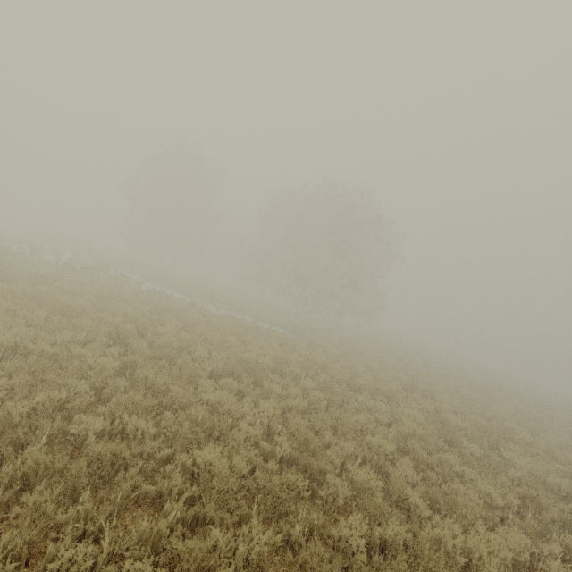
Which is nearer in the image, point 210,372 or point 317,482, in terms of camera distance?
point 317,482

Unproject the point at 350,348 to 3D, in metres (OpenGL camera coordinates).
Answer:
(4.70, -4.50, -20.73)

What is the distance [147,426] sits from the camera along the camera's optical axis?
4.85m

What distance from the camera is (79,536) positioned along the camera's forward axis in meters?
3.08

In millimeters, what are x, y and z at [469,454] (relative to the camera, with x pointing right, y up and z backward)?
(5439, -4989, -8469)

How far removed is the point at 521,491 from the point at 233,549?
22.4 ft

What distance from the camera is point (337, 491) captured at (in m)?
5.18

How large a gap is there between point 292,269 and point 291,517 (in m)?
31.3

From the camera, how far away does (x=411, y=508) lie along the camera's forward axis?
16.8ft

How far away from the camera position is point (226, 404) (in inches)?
261

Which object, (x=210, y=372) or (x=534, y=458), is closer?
(x=210, y=372)

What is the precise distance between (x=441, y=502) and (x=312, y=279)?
32.0 meters

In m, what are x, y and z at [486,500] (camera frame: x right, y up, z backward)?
(4.18, -4.46, -5.96)

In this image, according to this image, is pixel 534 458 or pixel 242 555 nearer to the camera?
pixel 242 555

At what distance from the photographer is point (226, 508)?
12.9 ft

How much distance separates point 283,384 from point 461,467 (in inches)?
201

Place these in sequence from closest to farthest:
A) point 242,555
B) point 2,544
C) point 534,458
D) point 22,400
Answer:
point 2,544 < point 242,555 < point 22,400 < point 534,458

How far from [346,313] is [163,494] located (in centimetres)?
3055

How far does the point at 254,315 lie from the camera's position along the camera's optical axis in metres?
24.8

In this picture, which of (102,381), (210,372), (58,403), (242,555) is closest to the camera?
(242,555)
